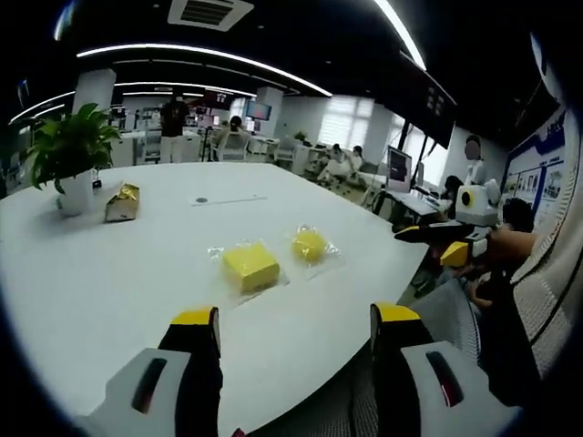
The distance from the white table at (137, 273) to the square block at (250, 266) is 22.6 centimeters.
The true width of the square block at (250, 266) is 9.1 centimeters.
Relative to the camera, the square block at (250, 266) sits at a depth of 32.0 centimeters.
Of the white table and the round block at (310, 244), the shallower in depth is the white table.
